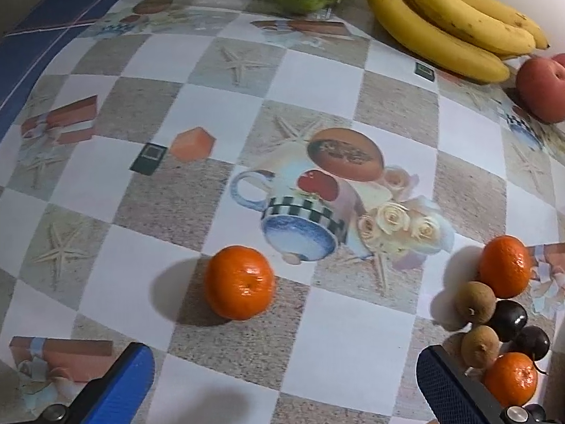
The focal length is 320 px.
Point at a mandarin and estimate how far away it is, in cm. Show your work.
Position in the image: (238, 281)
Opposite edges: (239, 245), (239, 320)
Size in pixels = 320 - 245 = 75 px
Real size: about 3.7 cm
Distance = focal length * real size / size in pixels = 320 * 3.7 / 75 = 15.8 cm
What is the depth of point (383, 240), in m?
0.189
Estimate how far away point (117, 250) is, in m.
0.181
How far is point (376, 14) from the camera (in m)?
0.230
